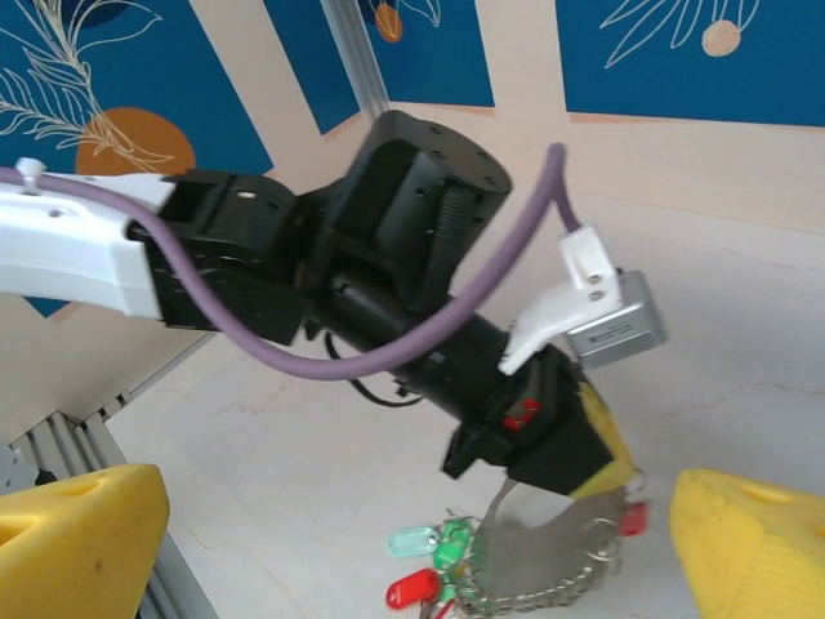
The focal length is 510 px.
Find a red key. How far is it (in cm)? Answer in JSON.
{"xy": [417, 587], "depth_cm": 40.6}
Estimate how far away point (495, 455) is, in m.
0.256
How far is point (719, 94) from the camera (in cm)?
54.7
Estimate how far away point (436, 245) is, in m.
0.233
